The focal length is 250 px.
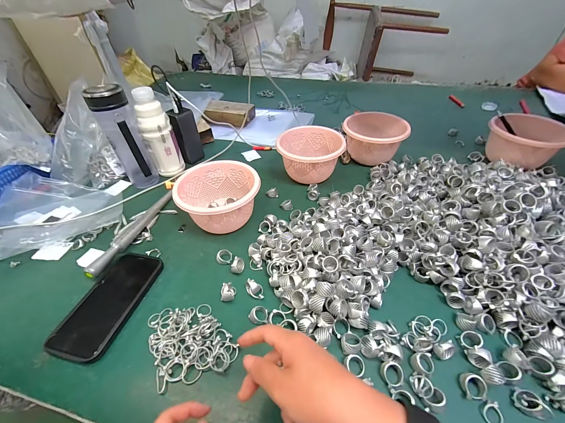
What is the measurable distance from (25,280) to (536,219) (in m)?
0.824

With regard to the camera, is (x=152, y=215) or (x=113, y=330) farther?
(x=152, y=215)

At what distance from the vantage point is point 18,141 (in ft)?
1.873

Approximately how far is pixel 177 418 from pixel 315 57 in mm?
2211

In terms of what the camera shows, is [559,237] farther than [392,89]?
No

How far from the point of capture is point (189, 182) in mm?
481

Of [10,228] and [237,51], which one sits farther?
[237,51]

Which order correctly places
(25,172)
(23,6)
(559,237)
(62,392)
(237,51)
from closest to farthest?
(62,392) < (559,237) < (23,6) < (25,172) < (237,51)

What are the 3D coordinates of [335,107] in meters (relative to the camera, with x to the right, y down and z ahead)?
(0.190, -0.376, 0.902)

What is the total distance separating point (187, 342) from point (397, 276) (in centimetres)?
31.5

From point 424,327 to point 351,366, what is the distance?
111mm

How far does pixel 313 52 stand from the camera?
193.1 centimetres

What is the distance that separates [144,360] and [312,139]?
535 mm

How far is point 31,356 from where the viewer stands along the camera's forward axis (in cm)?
32.0

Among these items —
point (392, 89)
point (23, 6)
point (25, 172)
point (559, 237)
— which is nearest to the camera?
point (559, 237)

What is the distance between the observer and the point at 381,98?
41.20 inches

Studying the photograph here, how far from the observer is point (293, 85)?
1045 millimetres

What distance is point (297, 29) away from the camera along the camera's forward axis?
1560 mm

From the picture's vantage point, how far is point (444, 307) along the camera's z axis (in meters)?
0.356

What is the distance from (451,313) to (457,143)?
0.537 meters

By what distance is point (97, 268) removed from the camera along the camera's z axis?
0.398 metres

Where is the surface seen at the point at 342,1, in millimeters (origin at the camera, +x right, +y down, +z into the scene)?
(399, -1399, 1666)

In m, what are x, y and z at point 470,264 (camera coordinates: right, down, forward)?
(0.269, 0.075, 0.359)
